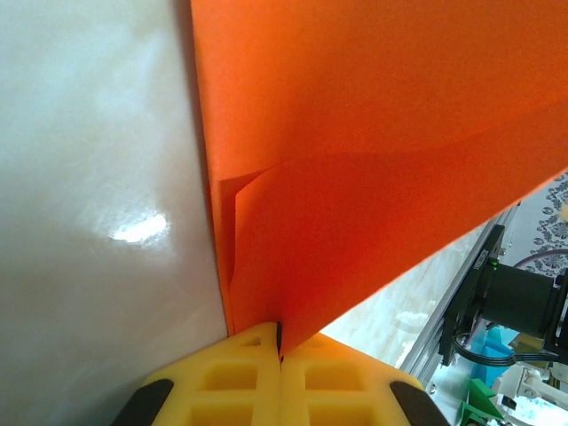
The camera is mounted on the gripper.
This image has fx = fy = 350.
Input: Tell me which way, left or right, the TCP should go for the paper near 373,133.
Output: right
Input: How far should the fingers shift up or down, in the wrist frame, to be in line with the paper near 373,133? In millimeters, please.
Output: up by 57
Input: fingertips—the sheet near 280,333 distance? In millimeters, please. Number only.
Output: 13
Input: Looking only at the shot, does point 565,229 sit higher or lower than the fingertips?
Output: higher
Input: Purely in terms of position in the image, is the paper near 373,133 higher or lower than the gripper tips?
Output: higher
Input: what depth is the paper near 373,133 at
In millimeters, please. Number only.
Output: 67
